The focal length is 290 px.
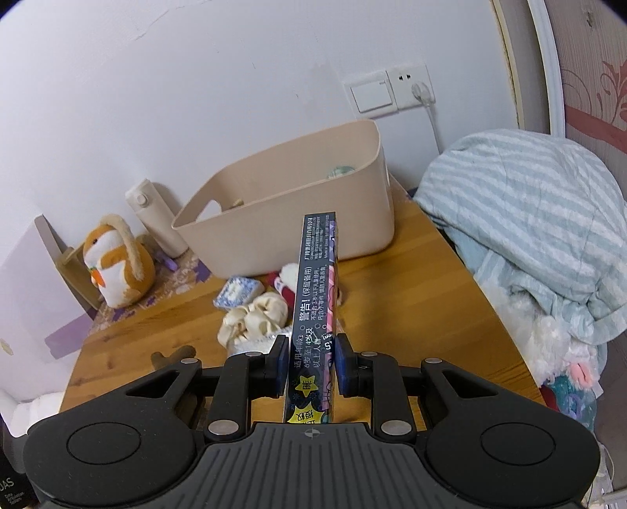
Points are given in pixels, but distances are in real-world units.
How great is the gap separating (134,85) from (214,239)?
38.6 cm

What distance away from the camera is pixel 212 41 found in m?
0.37

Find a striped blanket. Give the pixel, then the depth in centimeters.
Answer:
(529, 219), 27.7 centimeters

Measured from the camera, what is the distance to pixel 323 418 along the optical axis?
0.11 meters

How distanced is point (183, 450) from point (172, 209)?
24.70 inches

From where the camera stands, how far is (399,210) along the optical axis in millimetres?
395

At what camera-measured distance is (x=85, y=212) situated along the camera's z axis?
544 millimetres

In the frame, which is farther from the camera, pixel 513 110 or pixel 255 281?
pixel 513 110

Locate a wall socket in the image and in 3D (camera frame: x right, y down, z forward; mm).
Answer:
(408,90), at (185, -351, 456)

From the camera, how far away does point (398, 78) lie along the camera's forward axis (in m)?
0.44

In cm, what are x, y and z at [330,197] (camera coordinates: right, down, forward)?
(2.0, -7.7, 28.7)

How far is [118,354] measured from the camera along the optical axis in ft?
1.38

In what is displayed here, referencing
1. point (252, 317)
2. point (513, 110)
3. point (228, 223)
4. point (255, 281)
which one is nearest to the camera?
point (252, 317)

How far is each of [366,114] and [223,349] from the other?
1.542ft

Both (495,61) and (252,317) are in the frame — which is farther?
(495,61)

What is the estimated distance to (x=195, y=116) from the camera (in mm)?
463

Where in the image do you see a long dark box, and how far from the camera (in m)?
(316, 298), 0.147 m

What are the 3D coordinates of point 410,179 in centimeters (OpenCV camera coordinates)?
(21.3, -20.3, 57.9)

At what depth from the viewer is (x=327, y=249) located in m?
0.17

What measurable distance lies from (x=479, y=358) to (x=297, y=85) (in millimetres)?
503
